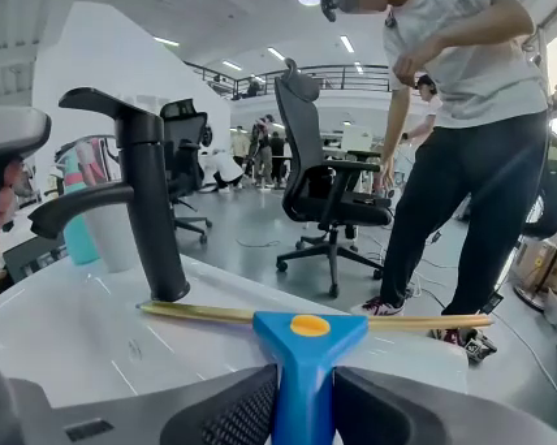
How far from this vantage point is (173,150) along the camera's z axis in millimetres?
1721

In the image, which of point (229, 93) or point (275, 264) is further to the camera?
point (229, 93)

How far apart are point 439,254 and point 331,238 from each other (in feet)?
4.023

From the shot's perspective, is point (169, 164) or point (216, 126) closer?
point (169, 164)

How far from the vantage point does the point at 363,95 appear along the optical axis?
5.215 meters

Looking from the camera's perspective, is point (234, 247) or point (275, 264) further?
point (234, 247)

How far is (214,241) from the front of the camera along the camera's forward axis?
1638 mm

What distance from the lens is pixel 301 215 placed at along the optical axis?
105.6 cm

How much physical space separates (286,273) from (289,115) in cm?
84.3

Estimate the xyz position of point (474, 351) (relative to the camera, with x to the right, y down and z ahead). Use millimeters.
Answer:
(778, 473, 440)

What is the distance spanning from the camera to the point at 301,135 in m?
0.957

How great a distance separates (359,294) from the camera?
94.4 centimetres

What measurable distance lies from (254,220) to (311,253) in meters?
1.171

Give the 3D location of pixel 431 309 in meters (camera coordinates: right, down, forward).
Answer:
(0.842, 0.443, 0.818)

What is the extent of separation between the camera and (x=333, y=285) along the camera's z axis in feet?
3.152

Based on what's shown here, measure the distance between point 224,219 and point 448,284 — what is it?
2.213 m

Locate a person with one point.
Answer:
[470, 90]

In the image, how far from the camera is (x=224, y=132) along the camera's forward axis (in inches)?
209.53
